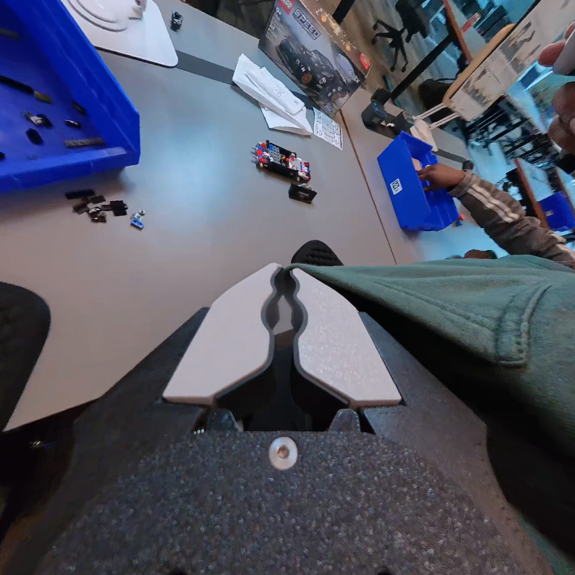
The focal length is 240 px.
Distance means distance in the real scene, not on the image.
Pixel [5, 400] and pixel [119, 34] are 59 cm apart.
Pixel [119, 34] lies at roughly 43 cm from the camera.
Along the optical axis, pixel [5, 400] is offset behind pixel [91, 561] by 20 cm.
